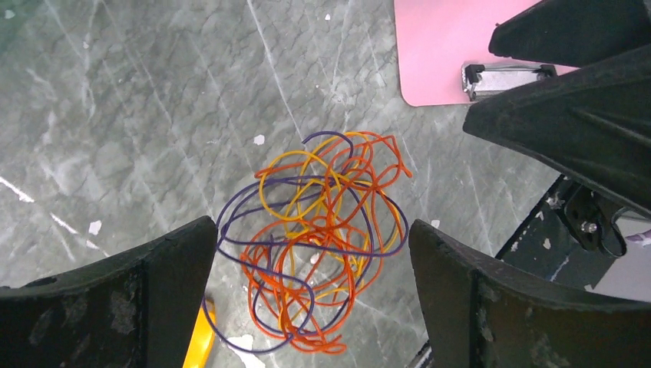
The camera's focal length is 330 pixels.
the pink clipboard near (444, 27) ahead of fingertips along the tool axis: 18 centimeters
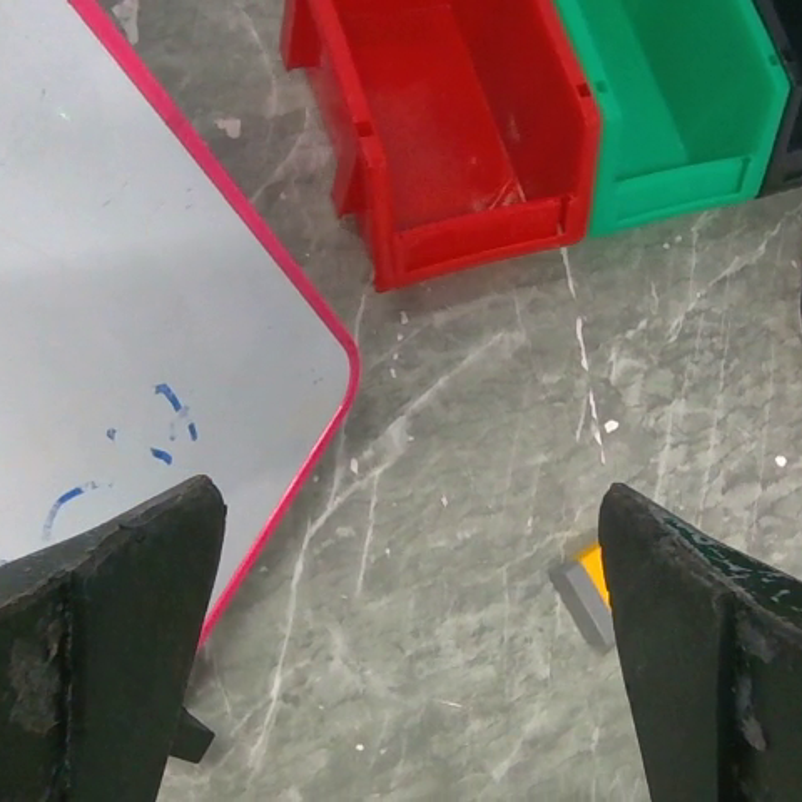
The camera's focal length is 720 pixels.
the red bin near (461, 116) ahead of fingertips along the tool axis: 31 centimeters
